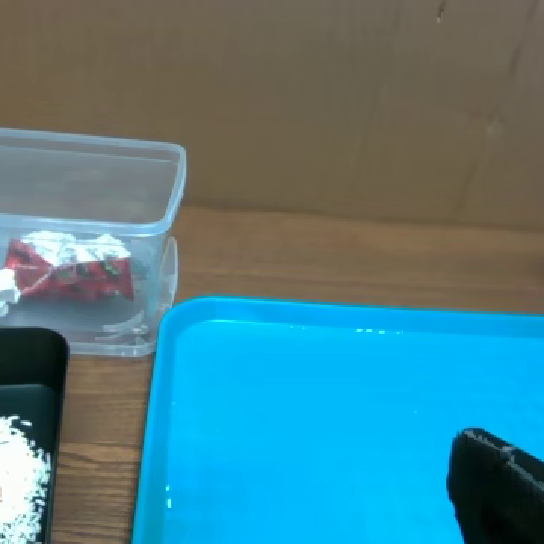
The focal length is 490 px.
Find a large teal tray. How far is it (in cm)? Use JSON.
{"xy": [315, 399], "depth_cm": 34.1}
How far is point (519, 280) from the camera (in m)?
0.523
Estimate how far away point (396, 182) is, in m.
0.607
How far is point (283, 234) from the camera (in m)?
0.565
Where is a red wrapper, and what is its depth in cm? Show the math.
Pixel: (97, 280)
Edge pixels: (5, 265), (132, 286)
Apparent span = √((132 − 5)² + (286 − 265)²) = 129 px
Physical span ≈ 9.0 cm
Distance from the camera = focal length × physical span ÷ apparent span = 490 × 9.0 ÷ 129 = 34.2 cm
